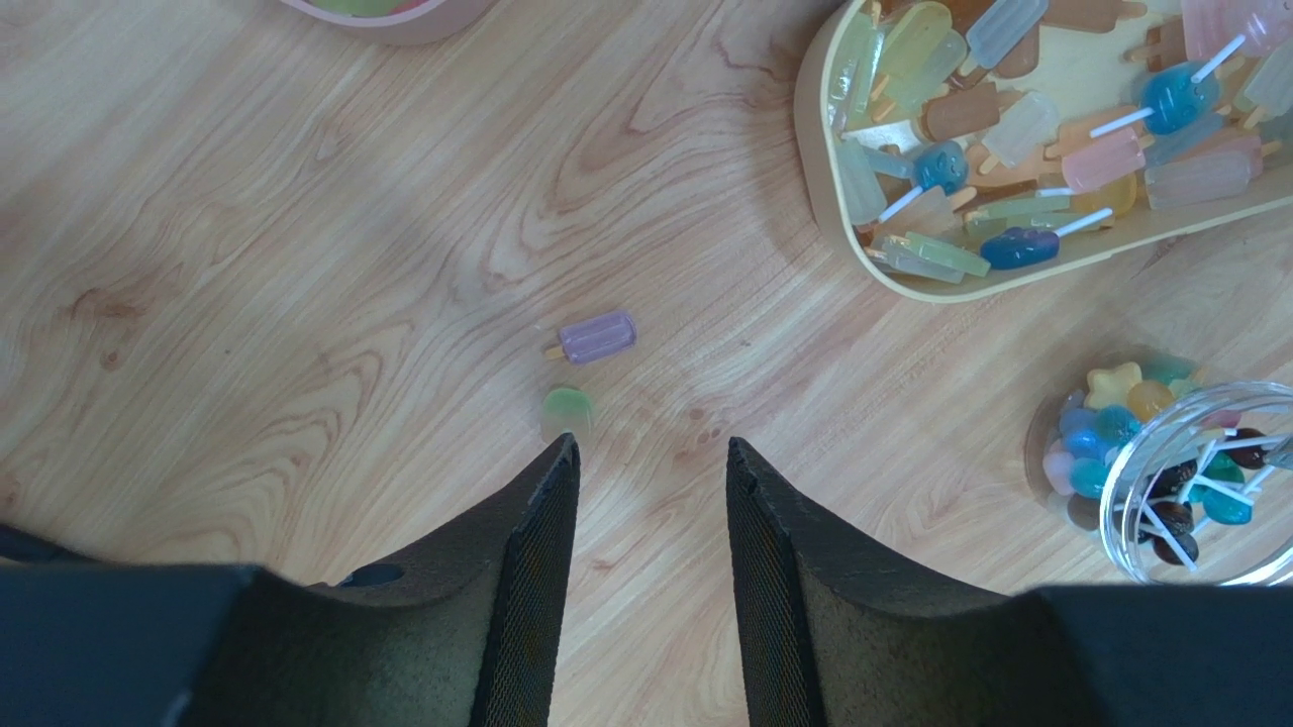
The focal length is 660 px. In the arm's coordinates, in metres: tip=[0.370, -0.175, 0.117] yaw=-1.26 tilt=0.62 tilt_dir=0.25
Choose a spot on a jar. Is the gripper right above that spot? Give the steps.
Jar: pixel (1169, 442)
Where the gripper would land: (643, 348)
Gap right in the image ≈ 0.176 m
Gap up in the image ≈ -0.022 m
Image right, in the arm's axes = (cos(yaw), sin(yaw)) = (cos(-1.26), sin(-1.26)) = (0.306, -0.952)
Image up, in the arm's axes = (-sin(yaw), cos(yaw)) = (0.952, 0.306)
Move = gap right × image right + gap up × image up = 0.176 × (0.306, -0.952) + (-0.022) × (0.952, 0.306) = (0.033, -0.174) m
Target = tip + move = (0.370, -0.175) + (0.033, -0.174) = (0.403, -0.349) m
Length of the move = √(0.033² + (-0.174)²) = 0.177 m
Lined up (within 0.02 m)? 0.177 ≥ 0.02, so no
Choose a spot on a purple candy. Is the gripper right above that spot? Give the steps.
Purple candy: pixel (599, 336)
Where the gripper would land: (643, 348)
Gap right in the image ≈ -0.017 m
Gap up in the image ≈ 0.006 m
Image right, in the arm's axes = (cos(yaw), sin(yaw)) = (cos(-1.26), sin(-1.26)) = (0.306, -0.952)
Image up, in the arm's axes = (-sin(yaw), cos(yaw)) = (0.952, 0.306)
Move = gap right × image right + gap up × image up = -0.017 × (0.306, -0.952) + 0.006 × (0.952, 0.306) = (0.001, 0.018) m
Target = tip + move = (0.370, -0.175) + (0.001, 0.018) = (0.371, -0.157) m
Length of the move = √(0.001² + 0.018²) = 0.018 m
Lined up (within 0.02 m)? 0.018 < 0.02, so yes
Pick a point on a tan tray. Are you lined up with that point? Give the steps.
Tan tray: pixel (1147, 225)
Where the gripper would land: (643, 348)
Gap right in the image ≈ 0.176 m
Gap up in the image ≈ 0.048 m
Image right, in the arm's axes = (cos(yaw), sin(yaw)) = (cos(-1.26), sin(-1.26)) = (0.306, -0.952)
Image up, in the arm's axes = (-sin(yaw), cos(yaw)) = (0.952, 0.306)
Move = gap right × image right + gap up × image up = 0.176 × (0.306, -0.952) + 0.048 × (0.952, 0.306) = (0.100, -0.153) m
Target = tip + move = (0.370, -0.175) + (0.100, -0.153) = (0.470, -0.328) m
Length of the move = √(0.100² + (-0.153)²) = 0.183 m
Lined up (within 0.02 m)? 0.183 ≥ 0.02, so no
